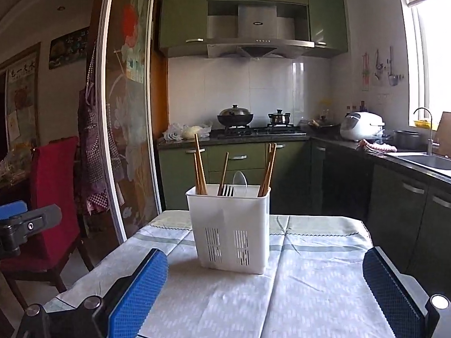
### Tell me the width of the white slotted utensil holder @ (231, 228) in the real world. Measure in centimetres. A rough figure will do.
About 14 centimetres, judging by the image.

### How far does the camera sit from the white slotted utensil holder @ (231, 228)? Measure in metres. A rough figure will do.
I'd say 0.41 metres.

